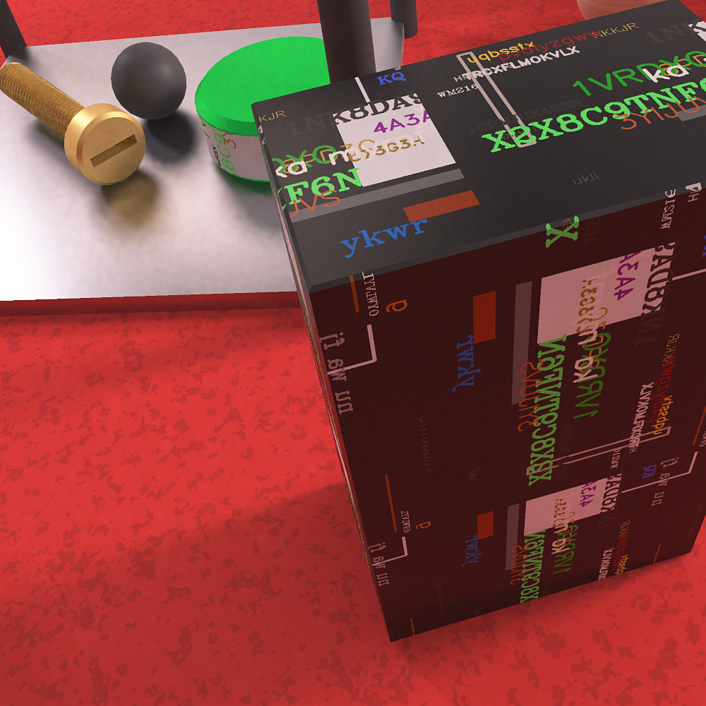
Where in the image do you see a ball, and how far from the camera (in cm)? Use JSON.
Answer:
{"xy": [148, 80], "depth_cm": 42.4}

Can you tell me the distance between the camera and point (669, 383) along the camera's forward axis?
7.35 inches

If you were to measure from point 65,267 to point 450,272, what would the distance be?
28.1cm

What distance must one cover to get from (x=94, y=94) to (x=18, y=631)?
32.3cm

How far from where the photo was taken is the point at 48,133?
458mm

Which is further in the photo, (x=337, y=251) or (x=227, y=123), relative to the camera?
(x=227, y=123)

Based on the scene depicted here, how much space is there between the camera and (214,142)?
396 mm

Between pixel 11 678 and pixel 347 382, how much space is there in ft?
0.597

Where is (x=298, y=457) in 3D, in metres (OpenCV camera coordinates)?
(-0.020, 0.039, 0.306)

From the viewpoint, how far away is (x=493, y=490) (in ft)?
0.664

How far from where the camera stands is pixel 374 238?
0.474 feet

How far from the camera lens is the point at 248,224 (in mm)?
383

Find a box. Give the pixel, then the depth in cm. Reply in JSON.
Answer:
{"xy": [508, 306], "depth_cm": 15.4}

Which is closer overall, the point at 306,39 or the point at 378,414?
the point at 378,414

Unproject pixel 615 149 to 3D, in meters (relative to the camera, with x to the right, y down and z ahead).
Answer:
(0.049, -0.038, 0.153)

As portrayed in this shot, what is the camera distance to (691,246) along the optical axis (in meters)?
0.154

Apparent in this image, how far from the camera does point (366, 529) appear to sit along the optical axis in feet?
0.659

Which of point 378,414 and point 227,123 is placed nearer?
point 378,414

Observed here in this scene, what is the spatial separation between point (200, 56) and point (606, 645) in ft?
1.320
